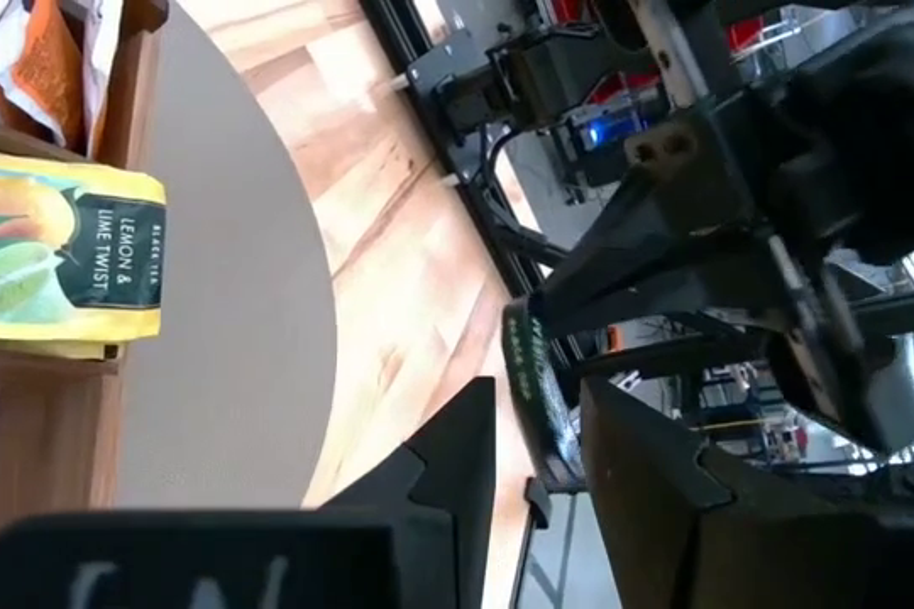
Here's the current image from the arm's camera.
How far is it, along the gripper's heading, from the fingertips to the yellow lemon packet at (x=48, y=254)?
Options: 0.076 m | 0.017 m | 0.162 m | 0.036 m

0.076 m

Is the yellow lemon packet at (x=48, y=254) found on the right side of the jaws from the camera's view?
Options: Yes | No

No

